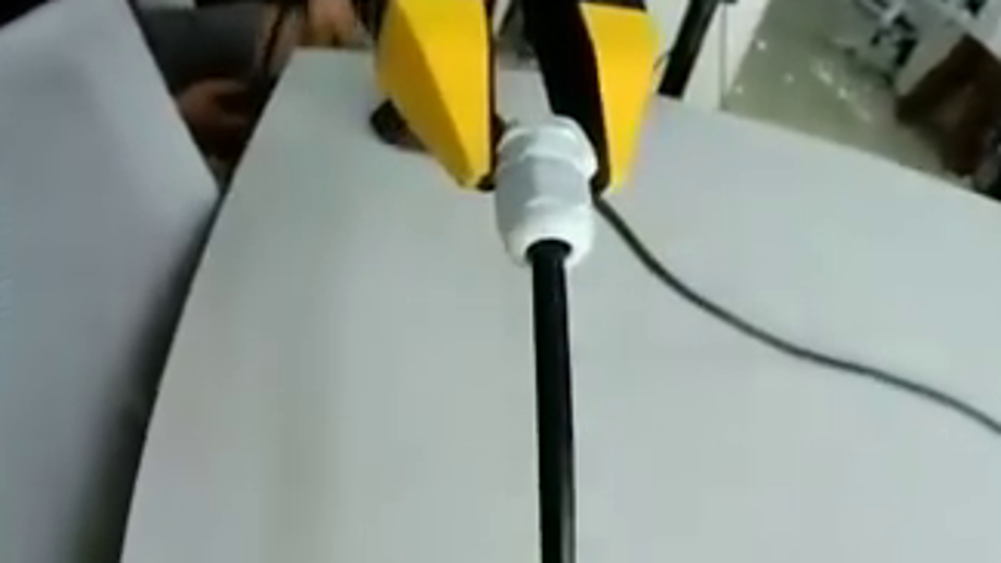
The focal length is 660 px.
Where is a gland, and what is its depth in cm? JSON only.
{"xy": [543, 192], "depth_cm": 11.6}
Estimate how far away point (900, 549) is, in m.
0.32
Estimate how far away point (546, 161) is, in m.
0.12
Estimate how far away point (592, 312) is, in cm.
38.3
